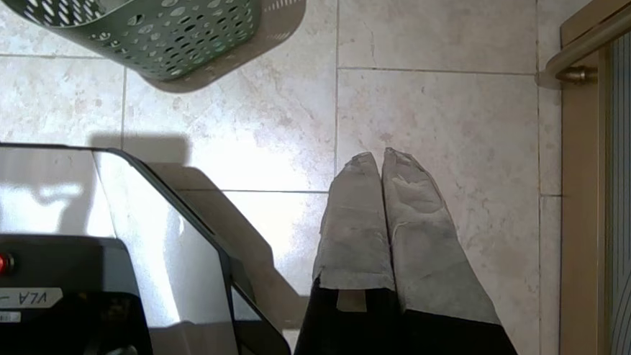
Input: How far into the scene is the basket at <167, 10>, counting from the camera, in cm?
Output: The basket at <167, 10> sits about 48.4 centimeters away.
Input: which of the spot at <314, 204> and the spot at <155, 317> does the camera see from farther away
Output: The spot at <314, 204> is further away.
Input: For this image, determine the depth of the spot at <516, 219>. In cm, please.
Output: It's about 72.8 centimeters away.
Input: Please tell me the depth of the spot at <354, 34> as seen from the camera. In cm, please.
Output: 74.0 centimeters.
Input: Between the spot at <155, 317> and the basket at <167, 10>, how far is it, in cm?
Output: It comes to 31.8 centimeters.
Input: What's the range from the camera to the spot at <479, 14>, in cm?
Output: That's 74.0 centimeters.
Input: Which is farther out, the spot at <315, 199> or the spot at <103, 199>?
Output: The spot at <315, 199> lies farther out.
